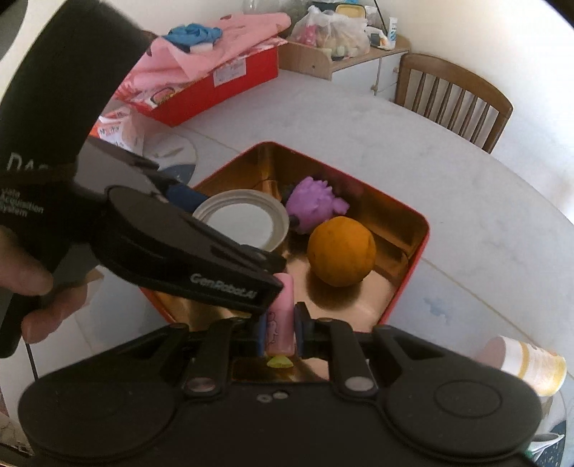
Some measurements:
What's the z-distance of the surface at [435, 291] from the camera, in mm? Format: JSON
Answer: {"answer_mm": 221}
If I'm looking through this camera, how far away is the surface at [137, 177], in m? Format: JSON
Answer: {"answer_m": 0.114}
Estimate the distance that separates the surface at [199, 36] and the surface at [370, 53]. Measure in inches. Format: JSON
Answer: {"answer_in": 20.9}
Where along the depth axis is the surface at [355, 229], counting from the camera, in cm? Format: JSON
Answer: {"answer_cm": 19.3}
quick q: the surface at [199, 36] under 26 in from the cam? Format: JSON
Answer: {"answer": true}
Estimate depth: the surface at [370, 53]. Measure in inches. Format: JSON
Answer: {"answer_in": 23.4}
